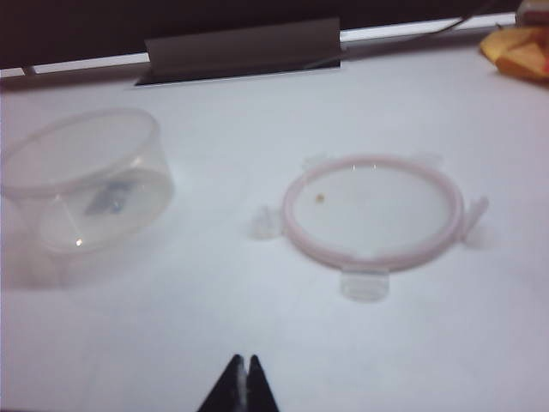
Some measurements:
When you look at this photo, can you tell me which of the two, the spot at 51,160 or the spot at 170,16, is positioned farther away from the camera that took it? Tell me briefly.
The spot at 170,16, by depth.

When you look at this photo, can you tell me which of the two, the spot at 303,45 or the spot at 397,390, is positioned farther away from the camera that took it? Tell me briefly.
The spot at 303,45, by depth.

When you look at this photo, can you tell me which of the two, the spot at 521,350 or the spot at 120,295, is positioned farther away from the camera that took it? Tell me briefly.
The spot at 120,295, by depth.

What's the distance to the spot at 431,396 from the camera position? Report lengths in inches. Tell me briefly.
It's roughly 8.5in from the lens.

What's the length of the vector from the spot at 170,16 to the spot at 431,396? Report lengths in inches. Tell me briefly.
Close to 29.4in.

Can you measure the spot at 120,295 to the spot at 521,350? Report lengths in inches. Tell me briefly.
approx 11.0in

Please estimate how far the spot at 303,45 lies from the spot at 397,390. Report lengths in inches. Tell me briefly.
Just about 24.8in.

